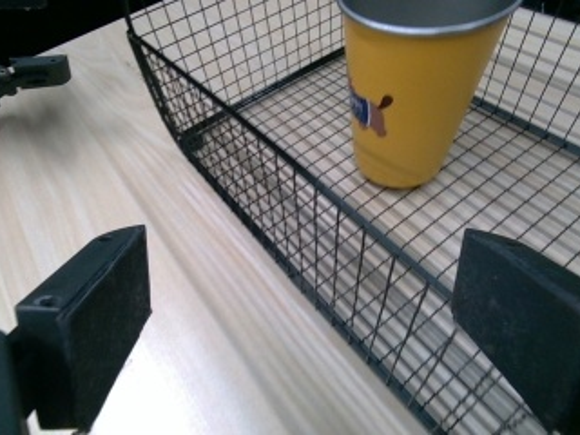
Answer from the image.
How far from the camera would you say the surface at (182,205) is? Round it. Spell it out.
Twenty-eight centimetres.
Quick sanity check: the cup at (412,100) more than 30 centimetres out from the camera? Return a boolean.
False
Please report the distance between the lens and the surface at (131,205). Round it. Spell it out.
Twenty-nine centimetres.
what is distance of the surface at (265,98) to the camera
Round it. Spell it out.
Thirty-five centimetres.
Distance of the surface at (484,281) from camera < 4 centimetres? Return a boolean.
False
